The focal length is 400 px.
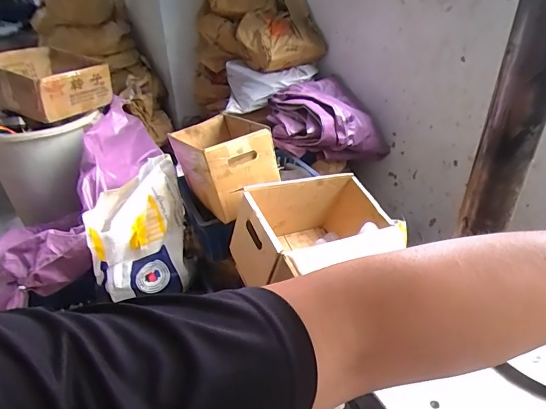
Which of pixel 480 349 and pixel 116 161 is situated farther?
pixel 116 161

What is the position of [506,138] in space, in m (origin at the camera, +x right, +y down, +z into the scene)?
(0.272, -0.076, 0.450)

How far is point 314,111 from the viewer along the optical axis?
1.294 meters

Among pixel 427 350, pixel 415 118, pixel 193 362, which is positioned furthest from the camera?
pixel 415 118

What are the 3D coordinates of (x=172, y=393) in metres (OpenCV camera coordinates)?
(-0.051, 0.097, 0.208)

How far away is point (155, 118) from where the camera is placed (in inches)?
73.20

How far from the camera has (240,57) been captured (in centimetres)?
161.3

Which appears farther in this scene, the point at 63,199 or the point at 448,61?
the point at 63,199

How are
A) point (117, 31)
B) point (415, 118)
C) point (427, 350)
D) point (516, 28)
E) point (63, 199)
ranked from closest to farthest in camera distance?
point (427, 350), point (516, 28), point (415, 118), point (63, 199), point (117, 31)

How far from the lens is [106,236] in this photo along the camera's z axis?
93.9 centimetres

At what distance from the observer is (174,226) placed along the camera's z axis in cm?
111.9

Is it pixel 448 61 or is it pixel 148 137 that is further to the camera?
pixel 148 137

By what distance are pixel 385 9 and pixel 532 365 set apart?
1140 mm

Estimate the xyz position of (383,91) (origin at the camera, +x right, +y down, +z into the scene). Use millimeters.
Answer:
(399, -404, 1431)

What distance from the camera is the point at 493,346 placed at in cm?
24.4

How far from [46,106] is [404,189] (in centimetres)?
124.3

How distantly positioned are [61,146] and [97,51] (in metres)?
0.878

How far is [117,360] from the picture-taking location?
21.1 cm

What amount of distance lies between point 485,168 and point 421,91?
900 millimetres

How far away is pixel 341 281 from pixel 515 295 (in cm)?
10.5

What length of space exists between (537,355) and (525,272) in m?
0.441

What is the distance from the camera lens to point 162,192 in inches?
43.27

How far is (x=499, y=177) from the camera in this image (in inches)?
18.99
